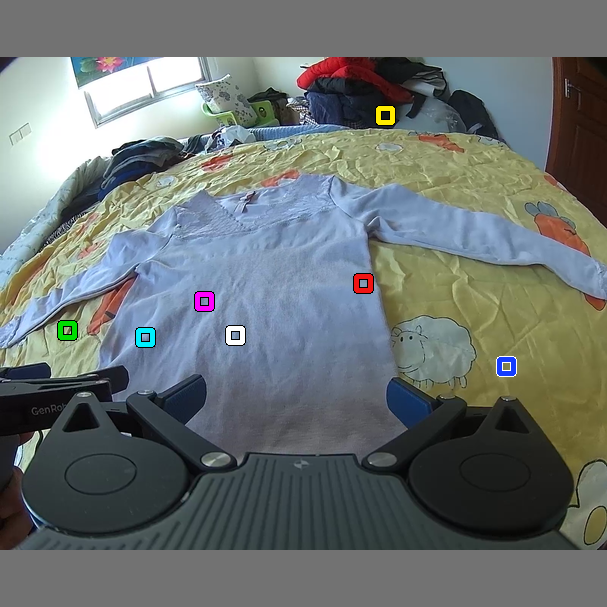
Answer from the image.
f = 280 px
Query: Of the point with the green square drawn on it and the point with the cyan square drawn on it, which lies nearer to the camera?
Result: point with the cyan square drawn on it
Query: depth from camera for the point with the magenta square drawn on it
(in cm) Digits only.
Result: 27.8
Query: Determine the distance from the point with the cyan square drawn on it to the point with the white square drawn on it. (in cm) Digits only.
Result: 9.8
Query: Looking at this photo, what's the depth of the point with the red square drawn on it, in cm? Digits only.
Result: 25.3
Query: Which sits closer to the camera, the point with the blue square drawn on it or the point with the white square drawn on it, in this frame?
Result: point with the blue square drawn on it
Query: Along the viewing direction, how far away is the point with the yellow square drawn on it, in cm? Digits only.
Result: 127.6
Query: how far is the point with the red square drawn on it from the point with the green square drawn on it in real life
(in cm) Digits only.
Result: 38.7
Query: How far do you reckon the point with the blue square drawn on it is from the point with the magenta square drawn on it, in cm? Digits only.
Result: 28.3
